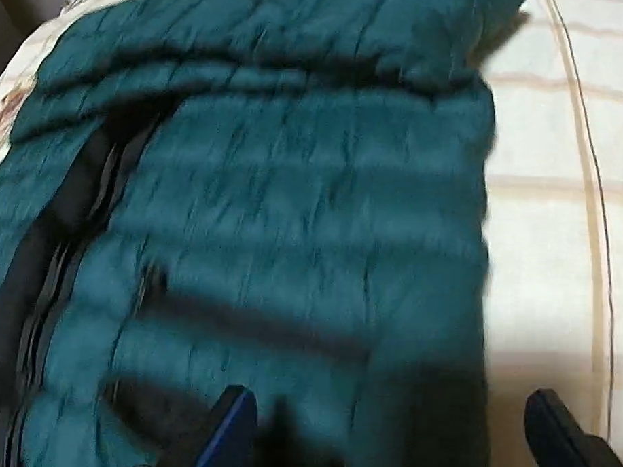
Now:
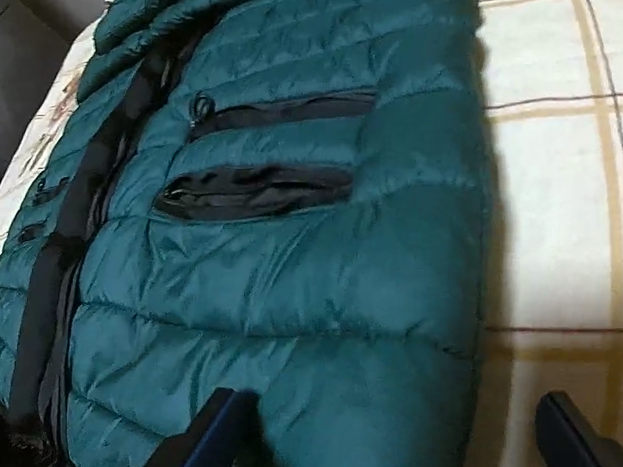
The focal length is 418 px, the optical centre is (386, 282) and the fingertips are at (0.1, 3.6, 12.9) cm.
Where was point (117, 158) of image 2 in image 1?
[50, 285]
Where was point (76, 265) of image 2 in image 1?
[12, 420]
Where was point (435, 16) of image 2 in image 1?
[449, 236]
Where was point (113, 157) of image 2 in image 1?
[44, 277]
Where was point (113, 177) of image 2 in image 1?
[46, 316]
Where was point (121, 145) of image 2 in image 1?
[55, 266]
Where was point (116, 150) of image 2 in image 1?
[47, 269]
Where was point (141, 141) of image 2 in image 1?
[78, 281]
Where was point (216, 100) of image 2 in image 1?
[169, 269]
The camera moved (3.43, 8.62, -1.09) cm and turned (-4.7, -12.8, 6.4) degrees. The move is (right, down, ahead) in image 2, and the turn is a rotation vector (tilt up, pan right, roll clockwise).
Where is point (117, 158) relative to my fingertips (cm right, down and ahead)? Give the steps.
Same point in image 1: (50, 285)
Lens distortion: too large to triangulate
Estimated depth ≈ 22.8 cm
Right of the camera ≈ -18.0 cm
Down from the camera ≈ -8.3 cm
Offset = (right, down, depth) - fingertips = (-18.0, -8.3, 22.8) - (0.1, 3.6, 12.9) = (-18.1, -11.9, 9.9) cm
Between the fingers? no
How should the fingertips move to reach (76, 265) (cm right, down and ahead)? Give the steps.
Same point in image 1: (12, 420)
Lens distortion: too large to triangulate
Estimated depth ≈ 19.3 cm
Right of the camera ≈ -18.0 cm
Down from the camera ≈ -1.0 cm
Offset = (right, down, depth) - fingertips = (-18.0, -1.0, 19.3) - (0.1, 3.6, 12.9) = (-18.1, -4.6, 6.4) cm
Between the fingers? no
